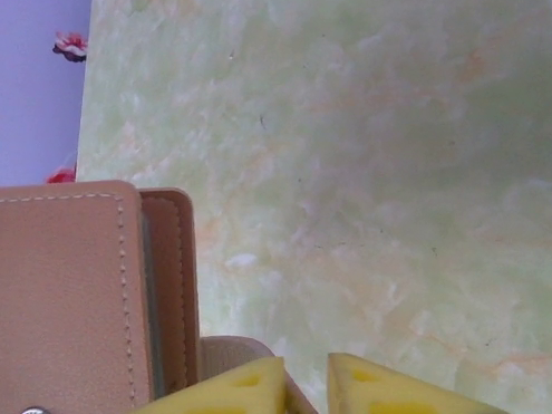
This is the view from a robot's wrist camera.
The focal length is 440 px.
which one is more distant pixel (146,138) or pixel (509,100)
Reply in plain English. Pixel (146,138), it's more distant.
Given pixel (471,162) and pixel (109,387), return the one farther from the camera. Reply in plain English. Pixel (471,162), it's more distant.
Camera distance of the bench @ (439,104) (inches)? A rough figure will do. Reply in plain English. The depth is 8 inches.
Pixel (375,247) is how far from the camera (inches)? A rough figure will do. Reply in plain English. I'd estimate 8 inches.
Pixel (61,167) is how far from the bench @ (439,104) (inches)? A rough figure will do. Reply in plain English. About 20 inches, straight-line.
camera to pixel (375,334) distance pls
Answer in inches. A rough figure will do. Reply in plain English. 8 inches.
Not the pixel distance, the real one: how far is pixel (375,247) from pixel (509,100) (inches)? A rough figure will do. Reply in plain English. About 3 inches.
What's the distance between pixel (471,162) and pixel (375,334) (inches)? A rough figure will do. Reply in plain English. Estimated: 4 inches.
